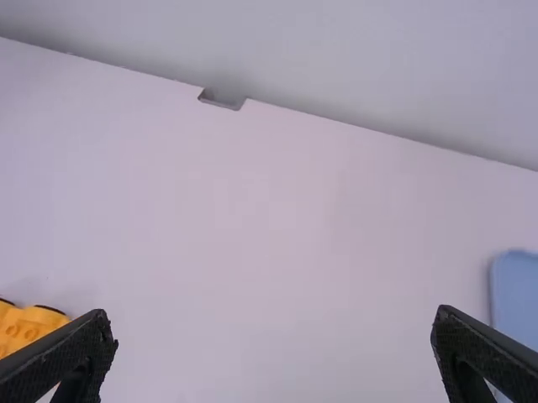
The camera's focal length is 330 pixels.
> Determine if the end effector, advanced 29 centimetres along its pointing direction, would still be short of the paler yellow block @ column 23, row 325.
No
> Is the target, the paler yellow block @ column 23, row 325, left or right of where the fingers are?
I'm going with left.
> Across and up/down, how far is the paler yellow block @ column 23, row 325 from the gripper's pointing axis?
You'd move 19.8 centimetres left and 12.7 centimetres down.
